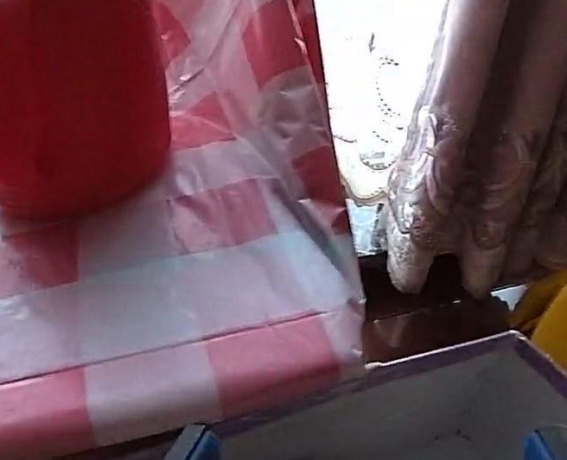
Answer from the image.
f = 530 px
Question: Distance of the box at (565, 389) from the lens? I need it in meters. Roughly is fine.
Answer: 0.25 m.

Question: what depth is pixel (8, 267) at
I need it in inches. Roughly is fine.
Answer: 11 in.

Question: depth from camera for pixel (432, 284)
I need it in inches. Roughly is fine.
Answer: 41 in.

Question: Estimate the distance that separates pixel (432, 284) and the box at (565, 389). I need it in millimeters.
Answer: 800 mm.

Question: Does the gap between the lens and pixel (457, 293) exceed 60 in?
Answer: No.

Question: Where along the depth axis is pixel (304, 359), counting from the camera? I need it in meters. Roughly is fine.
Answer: 0.23 m.

